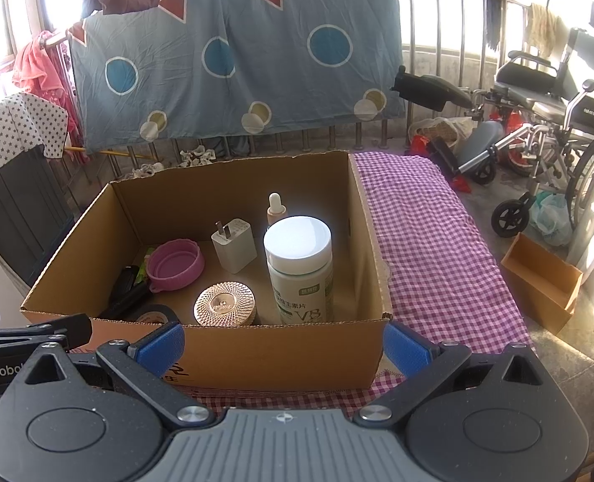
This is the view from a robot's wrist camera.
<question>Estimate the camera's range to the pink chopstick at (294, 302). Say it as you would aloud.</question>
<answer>no pink chopstick visible</answer>
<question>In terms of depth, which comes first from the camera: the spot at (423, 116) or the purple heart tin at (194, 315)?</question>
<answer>not in this picture</answer>
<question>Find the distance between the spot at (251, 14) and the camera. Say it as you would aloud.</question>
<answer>one hundred twelve centimetres</answer>
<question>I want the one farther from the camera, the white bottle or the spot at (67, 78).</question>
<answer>the spot at (67, 78)</answer>
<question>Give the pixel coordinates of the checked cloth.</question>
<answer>(433, 231)</answer>
